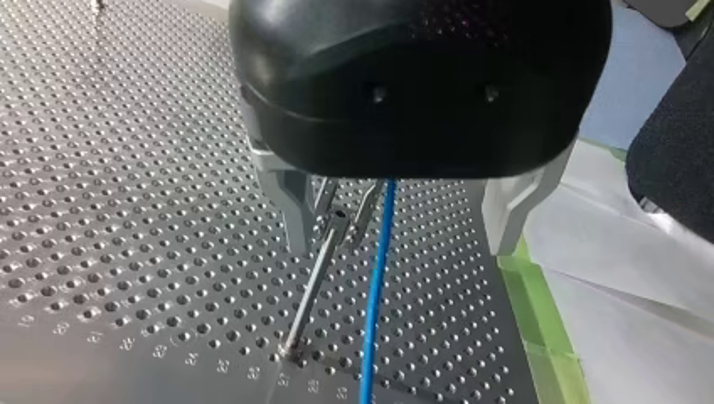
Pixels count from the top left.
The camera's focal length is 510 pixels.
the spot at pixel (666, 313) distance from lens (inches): 21.7
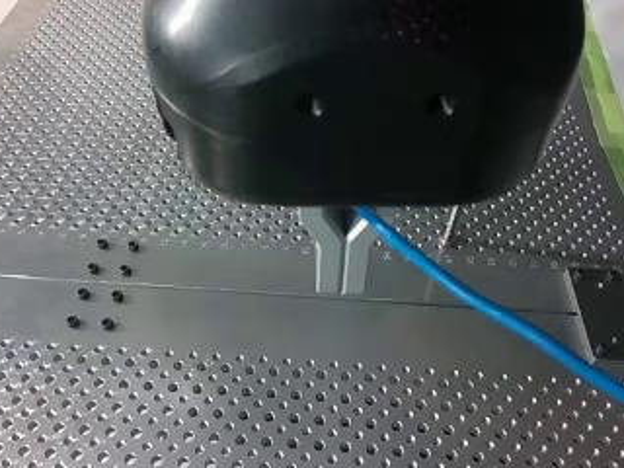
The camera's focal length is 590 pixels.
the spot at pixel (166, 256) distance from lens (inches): 22.3
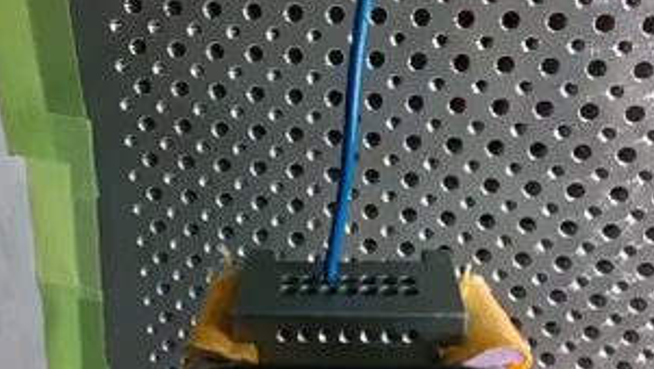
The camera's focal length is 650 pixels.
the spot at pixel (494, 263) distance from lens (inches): 13.4
